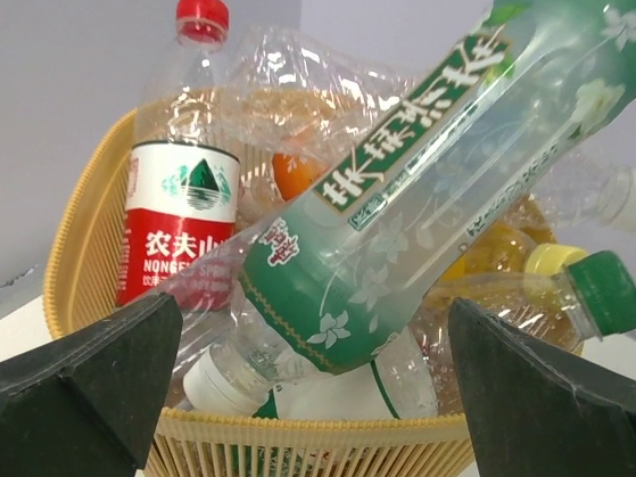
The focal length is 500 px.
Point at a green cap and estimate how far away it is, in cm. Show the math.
Position in the image: (600, 278)
Edges: (589, 256), (627, 331)
Apparent size = sqrt((627 - 589)**2 + (331 - 256)**2) = 84 px
Physical size ~ 3.1 cm
Distance from the camera = focal length * physical size / apparent size = 500 * 3.1 / 84 = 18.5 cm
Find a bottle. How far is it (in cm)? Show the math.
Position in the image: (184, 165)
Edges: (134, 146), (236, 156)
Apparent size = sqrt((236 - 134)**2 + (156 - 146)**2) = 102 px
Physical size ~ 5.6 cm
Distance from the camera = focal length * physical size / apparent size = 500 * 5.6 / 102 = 27.5 cm
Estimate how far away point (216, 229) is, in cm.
27.2
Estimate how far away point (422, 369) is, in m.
0.214
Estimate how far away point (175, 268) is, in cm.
25.7
